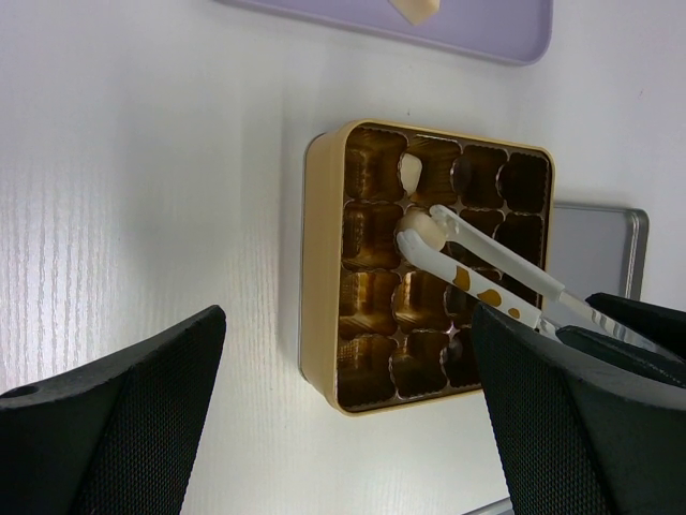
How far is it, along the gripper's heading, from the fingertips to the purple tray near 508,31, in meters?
The purple tray near 508,31 is 0.293 meters ahead.

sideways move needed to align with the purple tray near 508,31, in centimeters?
Roughly 13.8 centimeters to the right for the purple tray near 508,31.

